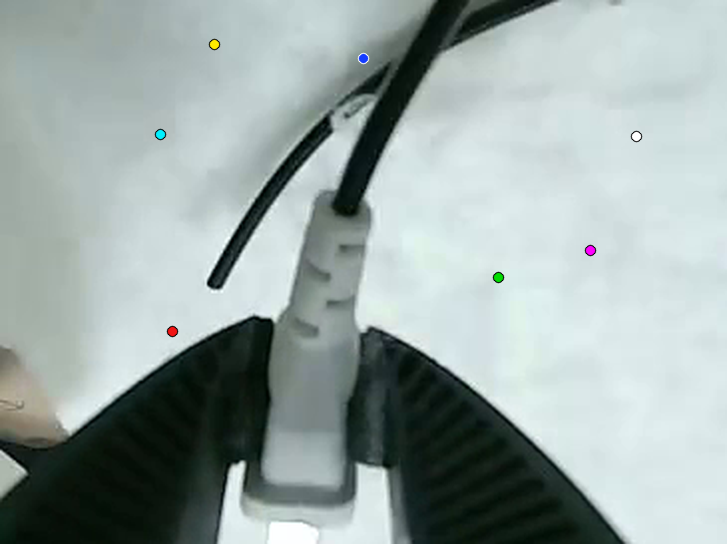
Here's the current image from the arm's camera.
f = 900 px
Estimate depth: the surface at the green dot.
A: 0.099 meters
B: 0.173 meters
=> B
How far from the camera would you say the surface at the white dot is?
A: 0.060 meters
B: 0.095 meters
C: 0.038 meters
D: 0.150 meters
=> D
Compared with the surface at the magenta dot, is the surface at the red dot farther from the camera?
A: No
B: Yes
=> B
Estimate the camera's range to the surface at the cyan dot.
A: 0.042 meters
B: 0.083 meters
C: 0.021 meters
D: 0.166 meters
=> D
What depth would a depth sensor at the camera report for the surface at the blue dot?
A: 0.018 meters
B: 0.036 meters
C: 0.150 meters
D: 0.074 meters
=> C
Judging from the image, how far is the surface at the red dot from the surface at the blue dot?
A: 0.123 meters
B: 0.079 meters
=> B
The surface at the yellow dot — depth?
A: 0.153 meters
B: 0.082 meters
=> A
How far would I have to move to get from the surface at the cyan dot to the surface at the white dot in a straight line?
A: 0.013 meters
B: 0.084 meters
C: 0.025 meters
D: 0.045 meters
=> B
